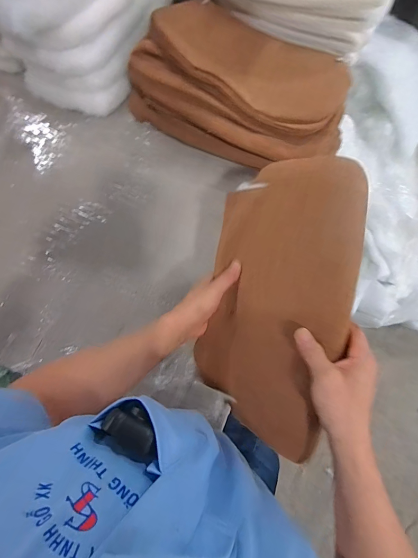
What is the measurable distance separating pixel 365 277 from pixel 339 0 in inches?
28.76

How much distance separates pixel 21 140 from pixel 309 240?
0.778 m

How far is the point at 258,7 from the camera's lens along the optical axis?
2.501 feet

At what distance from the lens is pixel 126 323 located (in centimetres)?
69.1

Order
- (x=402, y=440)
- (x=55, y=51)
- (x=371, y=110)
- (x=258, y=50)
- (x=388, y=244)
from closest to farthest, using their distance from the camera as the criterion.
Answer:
(x=55, y=51) < (x=258, y=50) < (x=388, y=244) < (x=371, y=110) < (x=402, y=440)

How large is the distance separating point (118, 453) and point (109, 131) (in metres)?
0.793

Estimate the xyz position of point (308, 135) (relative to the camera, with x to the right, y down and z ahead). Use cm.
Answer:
(20.9, -30.3, 67.8)

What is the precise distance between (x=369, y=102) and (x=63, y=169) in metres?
1.062

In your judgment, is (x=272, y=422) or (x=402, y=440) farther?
(x=402, y=440)

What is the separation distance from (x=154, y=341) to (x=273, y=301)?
18.2cm

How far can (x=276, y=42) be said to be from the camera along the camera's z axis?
772 mm

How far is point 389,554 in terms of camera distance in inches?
12.95

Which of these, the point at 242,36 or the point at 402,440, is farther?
the point at 402,440

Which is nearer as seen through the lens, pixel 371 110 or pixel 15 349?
pixel 15 349

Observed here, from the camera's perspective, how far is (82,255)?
722 mm

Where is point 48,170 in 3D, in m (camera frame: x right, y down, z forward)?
(-0.397, -0.268, 0.794)

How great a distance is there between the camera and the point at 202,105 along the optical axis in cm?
68.0

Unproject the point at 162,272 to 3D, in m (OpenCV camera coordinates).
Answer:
(-0.103, -0.013, 0.710)

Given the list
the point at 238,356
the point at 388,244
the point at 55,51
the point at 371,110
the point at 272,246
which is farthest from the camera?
the point at 371,110

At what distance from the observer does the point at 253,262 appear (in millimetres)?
489

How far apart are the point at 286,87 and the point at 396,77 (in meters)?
0.821

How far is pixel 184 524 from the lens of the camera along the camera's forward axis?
22.9 cm

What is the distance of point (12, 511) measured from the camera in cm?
19.7
